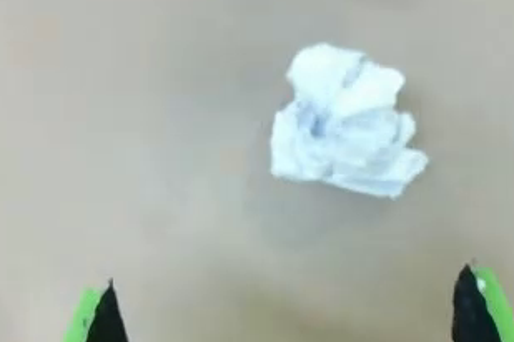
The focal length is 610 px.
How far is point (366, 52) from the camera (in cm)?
23.1
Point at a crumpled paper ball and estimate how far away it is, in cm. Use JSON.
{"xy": [350, 122], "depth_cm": 19.3}
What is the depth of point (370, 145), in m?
0.195
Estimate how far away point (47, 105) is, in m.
0.241
